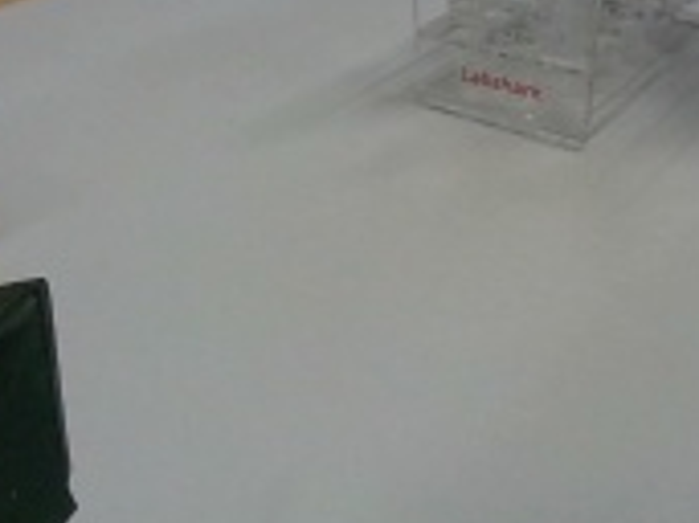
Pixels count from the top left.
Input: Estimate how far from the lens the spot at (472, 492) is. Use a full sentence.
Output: The spot at (472, 492) has a depth from the camera of 20.7 cm.
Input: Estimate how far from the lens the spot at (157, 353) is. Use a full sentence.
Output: The spot at (157, 353) has a depth from the camera of 25.4 cm.
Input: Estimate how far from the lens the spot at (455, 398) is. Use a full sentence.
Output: The spot at (455, 398) has a depth from the camera of 23.3 cm.
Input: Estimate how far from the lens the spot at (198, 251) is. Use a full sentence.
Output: The spot at (198, 251) has a depth from the camera of 29.6 cm.
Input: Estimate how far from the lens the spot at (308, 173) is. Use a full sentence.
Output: The spot at (308, 173) has a depth from the camera of 33.6 cm.
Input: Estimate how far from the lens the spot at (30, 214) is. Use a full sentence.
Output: The spot at (30, 214) has a depth from the camera of 32.0 cm.
